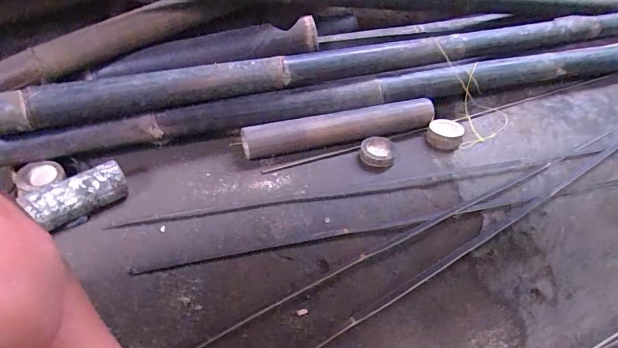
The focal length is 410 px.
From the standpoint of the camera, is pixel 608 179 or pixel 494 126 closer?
pixel 608 179

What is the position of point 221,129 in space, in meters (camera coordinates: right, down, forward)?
(-0.190, -0.097, 0.891)

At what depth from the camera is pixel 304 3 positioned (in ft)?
3.185

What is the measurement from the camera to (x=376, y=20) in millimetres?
1096

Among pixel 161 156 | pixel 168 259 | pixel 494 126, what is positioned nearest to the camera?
pixel 168 259

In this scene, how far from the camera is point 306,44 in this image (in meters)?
0.950

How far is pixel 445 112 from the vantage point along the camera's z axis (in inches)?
42.30

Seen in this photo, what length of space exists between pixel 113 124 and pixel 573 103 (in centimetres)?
112.3

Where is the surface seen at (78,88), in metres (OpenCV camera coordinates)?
(-0.410, -0.151, 0.726)

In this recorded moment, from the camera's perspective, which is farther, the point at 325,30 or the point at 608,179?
the point at 325,30

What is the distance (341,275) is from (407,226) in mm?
171

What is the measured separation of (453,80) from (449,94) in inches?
1.44

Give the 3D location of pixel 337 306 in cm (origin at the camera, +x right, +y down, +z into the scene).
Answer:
(4.4, 20.5, 63.2)

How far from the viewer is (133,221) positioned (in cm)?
73.3

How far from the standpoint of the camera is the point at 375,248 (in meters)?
0.712

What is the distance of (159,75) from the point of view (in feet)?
2.519

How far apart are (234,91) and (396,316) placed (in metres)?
0.529

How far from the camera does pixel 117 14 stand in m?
0.877

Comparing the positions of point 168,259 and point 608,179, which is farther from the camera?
point 608,179

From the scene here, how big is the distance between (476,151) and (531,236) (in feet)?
0.807

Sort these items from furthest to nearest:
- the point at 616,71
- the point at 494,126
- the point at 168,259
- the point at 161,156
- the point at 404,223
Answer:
the point at 616,71 > the point at 494,126 > the point at 161,156 > the point at 404,223 > the point at 168,259

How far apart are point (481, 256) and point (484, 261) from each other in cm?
1.0

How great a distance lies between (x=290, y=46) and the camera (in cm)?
94.7
